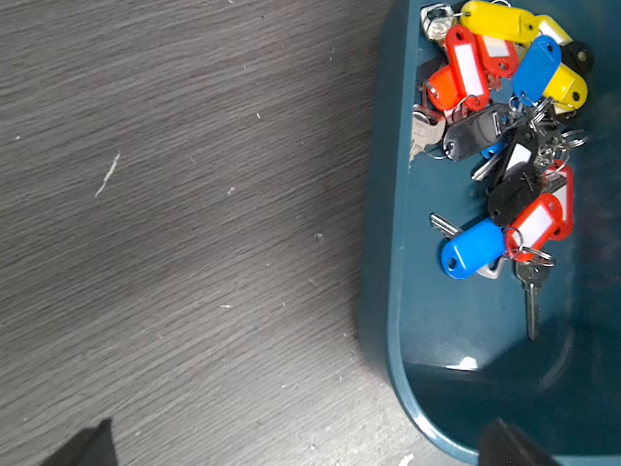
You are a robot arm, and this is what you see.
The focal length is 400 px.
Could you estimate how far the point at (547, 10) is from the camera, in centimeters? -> 25.2 cm
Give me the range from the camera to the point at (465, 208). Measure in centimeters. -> 24.7 cm
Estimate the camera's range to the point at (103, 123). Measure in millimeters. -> 196 mm
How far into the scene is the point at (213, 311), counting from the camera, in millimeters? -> 203 mm
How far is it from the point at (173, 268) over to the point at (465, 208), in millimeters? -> 173 mm
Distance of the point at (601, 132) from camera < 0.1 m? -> no
